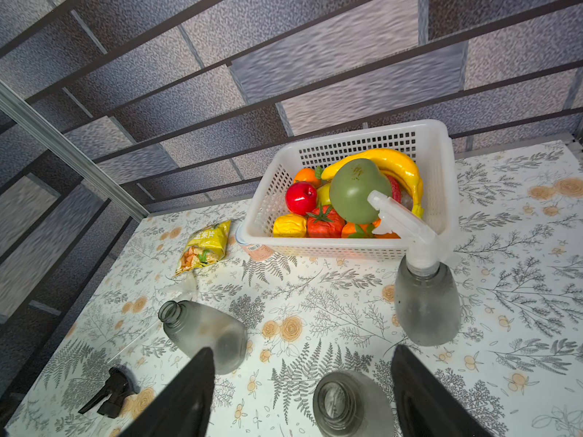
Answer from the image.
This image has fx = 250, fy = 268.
Query: Please determine how far apart the spot at (41, 29) and the spot at (560, 329) are. I need it in inches.
Result: 38.5 in.
Query: Please determine how far apart the spot at (492, 298) and the spot at (258, 113) are. I need it in inches.
Result: 21.1 in.
Query: Please determine how far apart the spot at (501, 231) and the spot at (427, 408) are. I need it in inches.
Result: 16.9 in.
Query: Is the spot at (427, 408) nearer the camera than the spot at (258, 113), or is it the reverse?
Result: The spot at (427, 408).
Query: is the spot at (501, 231) further away than 36 in from cam
Reply YES or NO.
Result: NO.
Query: camera to the spot at (492, 298) distance pls
I need it in inches.
Result: 12.9 in.
Query: What's the z-distance of the spot at (560, 329) from the camera, in inches?
Result: 11.1 in.
Query: Could you estimate how far the spot at (249, 255) is from the camera, in inches?
Result: 22.0 in.
